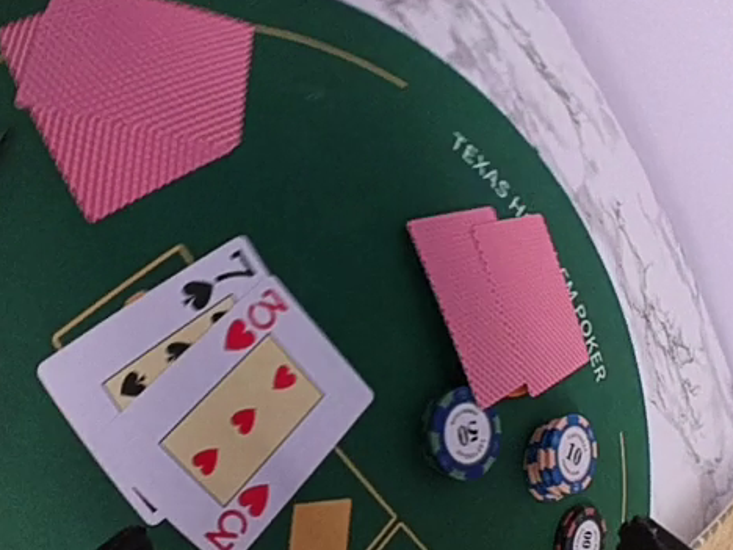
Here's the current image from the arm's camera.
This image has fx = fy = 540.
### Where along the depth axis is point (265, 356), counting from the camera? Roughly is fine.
Roughly 0.19 m from the viewpoint.

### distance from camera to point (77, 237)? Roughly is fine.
I'd say 0.16 m.

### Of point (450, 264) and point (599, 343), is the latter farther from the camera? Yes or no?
Yes.

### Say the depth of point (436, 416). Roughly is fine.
The depth is 0.21 m.

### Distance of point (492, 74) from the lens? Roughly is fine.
Roughly 0.31 m.

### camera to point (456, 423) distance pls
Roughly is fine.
About 0.22 m from the camera.

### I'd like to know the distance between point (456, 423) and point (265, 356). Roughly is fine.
About 0.08 m apart.

